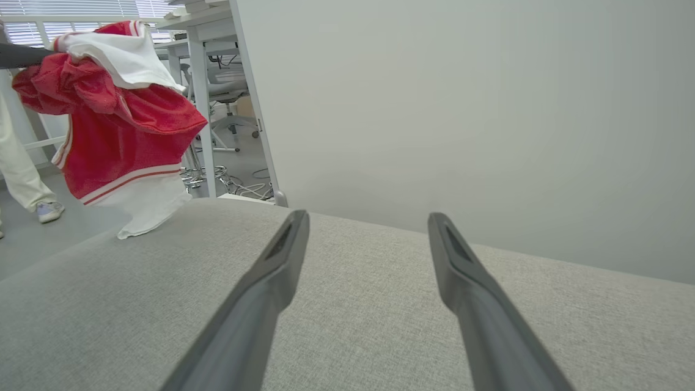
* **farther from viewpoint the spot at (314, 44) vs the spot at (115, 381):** The spot at (314, 44).
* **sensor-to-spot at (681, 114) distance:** 345 millimetres.
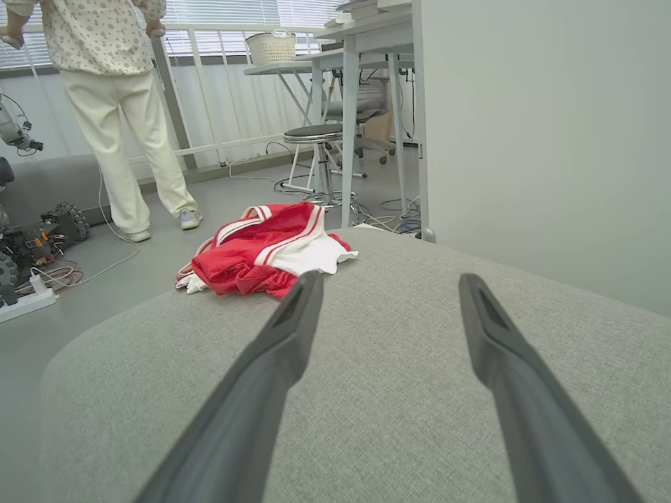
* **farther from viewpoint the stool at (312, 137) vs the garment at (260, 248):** The stool.
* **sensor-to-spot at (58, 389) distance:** 381 millimetres.
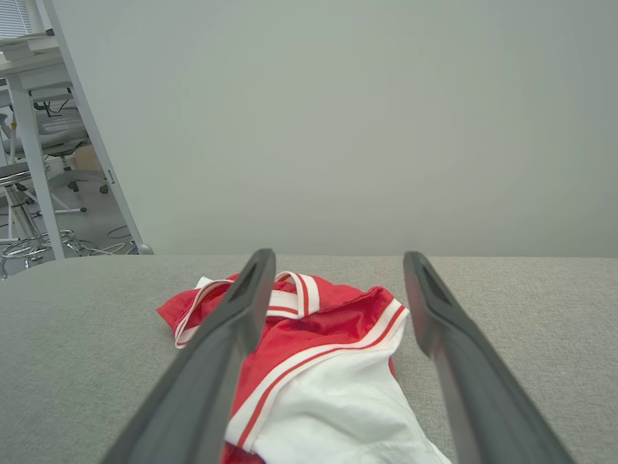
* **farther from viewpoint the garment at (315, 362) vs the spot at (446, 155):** The spot at (446, 155).
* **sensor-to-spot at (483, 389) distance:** 61 millimetres.
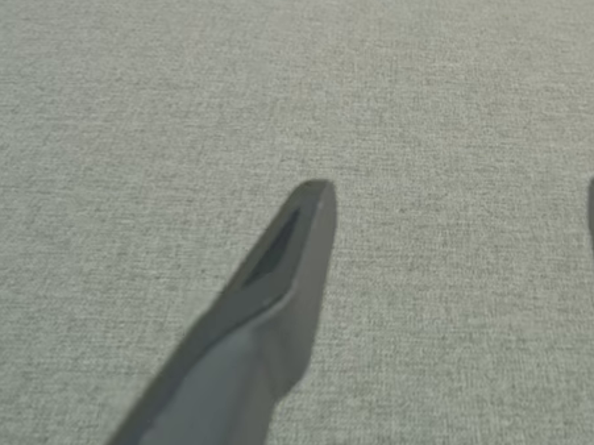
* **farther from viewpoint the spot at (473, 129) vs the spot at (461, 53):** The spot at (461, 53).
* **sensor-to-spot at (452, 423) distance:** 179 millimetres.
